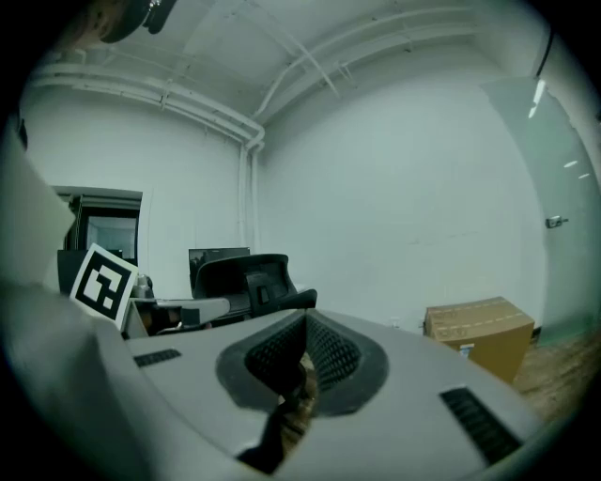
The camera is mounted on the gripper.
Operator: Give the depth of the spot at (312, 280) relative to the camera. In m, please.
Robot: 1.67
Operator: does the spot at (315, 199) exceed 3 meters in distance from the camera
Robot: no
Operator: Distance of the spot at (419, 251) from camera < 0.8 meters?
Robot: no
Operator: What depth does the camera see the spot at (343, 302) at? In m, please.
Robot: 1.45
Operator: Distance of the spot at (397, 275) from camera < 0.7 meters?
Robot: no
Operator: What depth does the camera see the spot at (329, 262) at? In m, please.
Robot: 1.56
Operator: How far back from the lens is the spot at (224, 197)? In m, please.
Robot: 1.64
